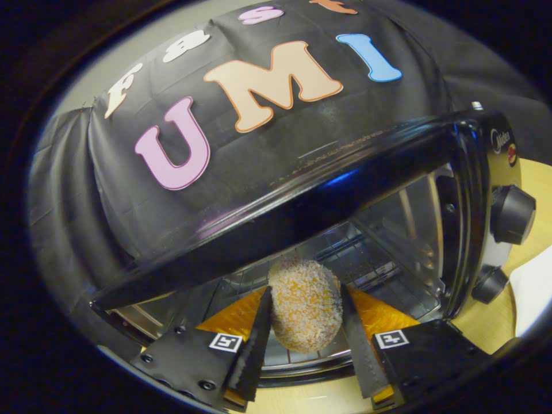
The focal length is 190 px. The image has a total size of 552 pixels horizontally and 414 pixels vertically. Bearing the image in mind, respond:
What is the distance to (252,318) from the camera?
95 mm

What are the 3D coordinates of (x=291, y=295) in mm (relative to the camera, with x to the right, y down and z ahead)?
(8, 67, 113)

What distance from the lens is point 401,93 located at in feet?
1.309

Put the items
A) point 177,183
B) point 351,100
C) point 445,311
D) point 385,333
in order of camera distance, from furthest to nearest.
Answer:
point 177,183 > point 351,100 > point 445,311 > point 385,333

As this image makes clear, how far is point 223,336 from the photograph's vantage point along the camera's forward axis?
0.222 ft

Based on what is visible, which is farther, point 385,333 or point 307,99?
point 307,99

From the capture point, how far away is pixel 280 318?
10.7 cm

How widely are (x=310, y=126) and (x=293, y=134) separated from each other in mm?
53

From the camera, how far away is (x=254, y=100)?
0.444 metres

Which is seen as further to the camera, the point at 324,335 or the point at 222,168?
the point at 222,168

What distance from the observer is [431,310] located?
91mm

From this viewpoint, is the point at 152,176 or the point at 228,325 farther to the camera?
the point at 152,176

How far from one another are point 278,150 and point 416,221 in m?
0.447

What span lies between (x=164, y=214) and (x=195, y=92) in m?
0.474

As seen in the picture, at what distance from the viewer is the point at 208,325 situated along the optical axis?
0.081m

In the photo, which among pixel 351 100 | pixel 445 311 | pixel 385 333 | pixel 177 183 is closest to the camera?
pixel 385 333

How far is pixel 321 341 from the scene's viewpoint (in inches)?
3.45

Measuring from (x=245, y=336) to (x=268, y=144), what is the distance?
1.622 ft

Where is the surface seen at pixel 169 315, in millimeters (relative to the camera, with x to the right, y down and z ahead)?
(-108, 113, 127)

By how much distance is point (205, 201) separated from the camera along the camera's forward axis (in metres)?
0.559

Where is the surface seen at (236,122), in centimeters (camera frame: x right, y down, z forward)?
(-11.9, -26.9, 46.9)

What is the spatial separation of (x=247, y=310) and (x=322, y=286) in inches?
2.14

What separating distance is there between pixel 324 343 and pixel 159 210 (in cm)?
67.1
